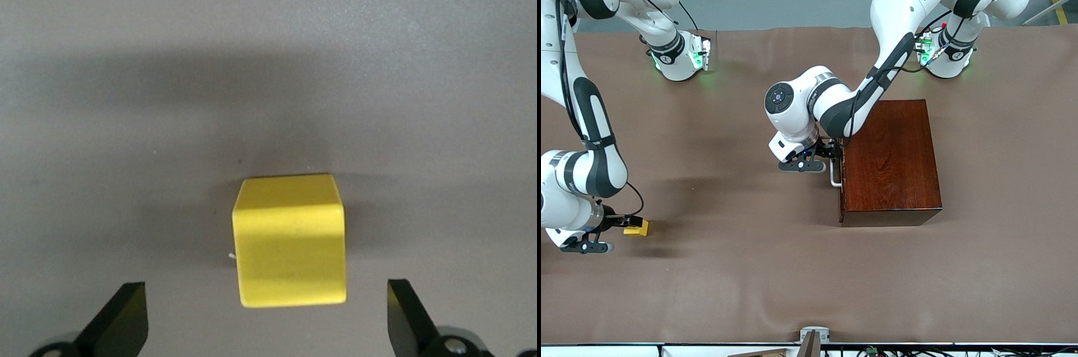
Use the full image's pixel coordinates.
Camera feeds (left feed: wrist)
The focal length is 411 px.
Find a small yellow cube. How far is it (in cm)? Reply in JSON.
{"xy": [290, 240], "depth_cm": 18.3}
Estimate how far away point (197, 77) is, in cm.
21.5
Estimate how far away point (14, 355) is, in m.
0.250
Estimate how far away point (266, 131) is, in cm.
22.2
